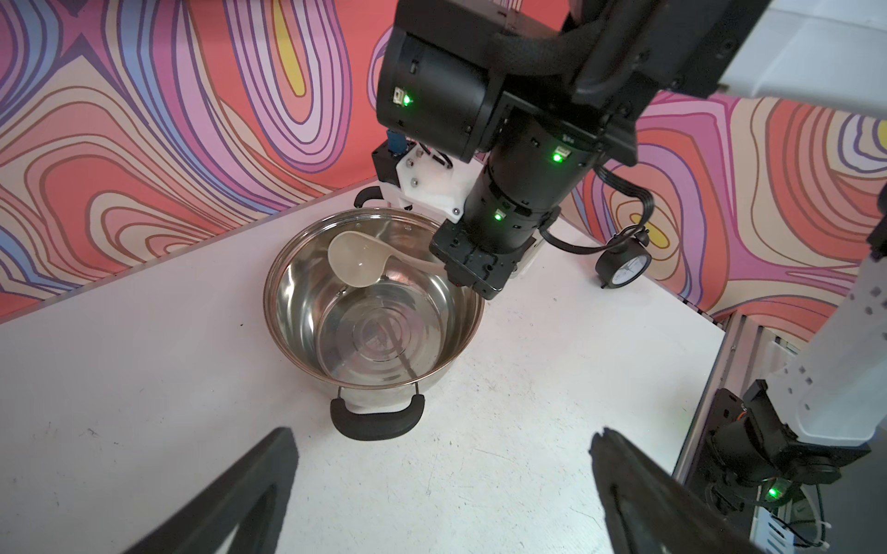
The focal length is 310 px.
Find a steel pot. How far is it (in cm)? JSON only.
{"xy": [377, 339], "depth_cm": 45.7}
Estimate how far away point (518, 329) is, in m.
0.507
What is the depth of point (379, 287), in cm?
50.9
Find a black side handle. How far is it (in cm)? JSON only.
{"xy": [383, 425], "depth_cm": 27.4}
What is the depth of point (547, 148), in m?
0.164
